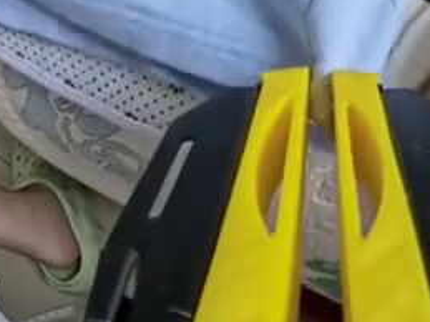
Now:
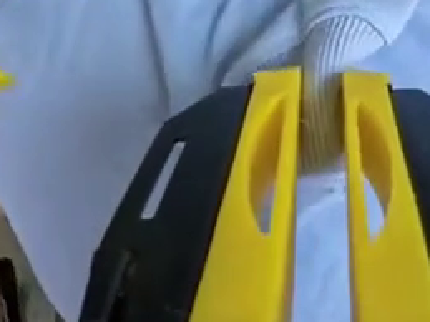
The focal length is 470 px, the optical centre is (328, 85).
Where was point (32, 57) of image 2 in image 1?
out of view
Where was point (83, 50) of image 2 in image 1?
out of view
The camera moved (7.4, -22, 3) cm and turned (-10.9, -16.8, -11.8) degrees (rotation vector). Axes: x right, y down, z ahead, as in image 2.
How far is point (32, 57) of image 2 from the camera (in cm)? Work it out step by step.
Match in image 1: out of view, so can't triangulate
Depth by eye ≈ 27.4 cm
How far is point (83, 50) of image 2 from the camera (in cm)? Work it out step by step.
Match in image 1: out of view, so can't triangulate
Depth by eye ≈ 26.1 cm
